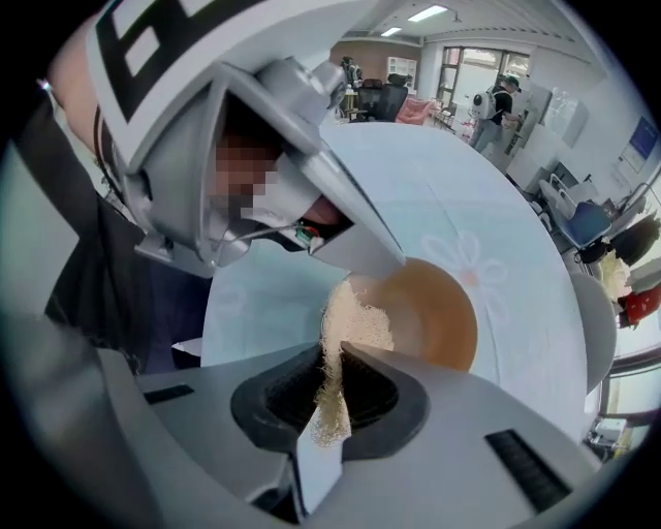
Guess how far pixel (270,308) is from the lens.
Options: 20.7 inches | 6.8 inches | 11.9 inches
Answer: 6.8 inches
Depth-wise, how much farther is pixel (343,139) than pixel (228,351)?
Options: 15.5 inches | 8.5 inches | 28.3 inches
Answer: 8.5 inches
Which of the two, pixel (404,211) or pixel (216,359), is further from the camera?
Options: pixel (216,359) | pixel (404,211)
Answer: pixel (404,211)
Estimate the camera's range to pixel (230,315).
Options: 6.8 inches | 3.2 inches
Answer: 6.8 inches
